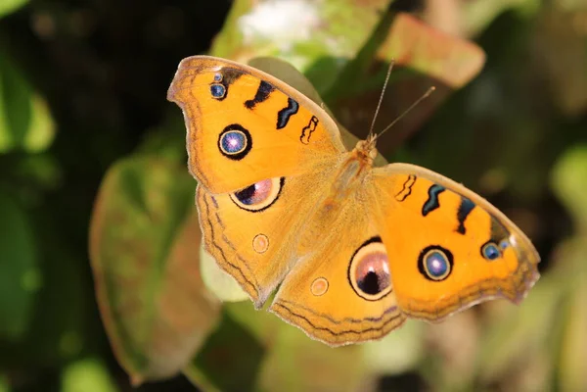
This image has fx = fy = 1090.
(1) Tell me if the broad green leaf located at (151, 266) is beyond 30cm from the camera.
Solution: No.
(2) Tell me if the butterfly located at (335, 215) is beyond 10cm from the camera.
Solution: Yes.
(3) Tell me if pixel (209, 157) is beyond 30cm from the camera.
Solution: No.
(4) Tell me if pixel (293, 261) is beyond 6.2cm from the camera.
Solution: Yes.
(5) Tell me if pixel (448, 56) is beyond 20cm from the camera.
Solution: No.
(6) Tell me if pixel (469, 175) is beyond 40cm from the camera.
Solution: No.
